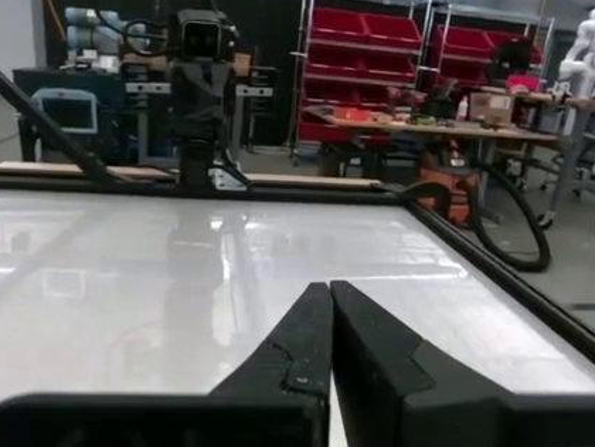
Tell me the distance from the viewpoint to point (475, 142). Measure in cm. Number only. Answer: 333.8
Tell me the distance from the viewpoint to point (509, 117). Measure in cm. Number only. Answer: 340.4
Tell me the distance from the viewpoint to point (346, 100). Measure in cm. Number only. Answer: 371.0
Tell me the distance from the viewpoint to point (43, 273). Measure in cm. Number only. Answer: 44.7
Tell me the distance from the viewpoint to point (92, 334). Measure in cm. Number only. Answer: 36.8
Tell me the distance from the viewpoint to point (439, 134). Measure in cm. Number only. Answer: 301.8
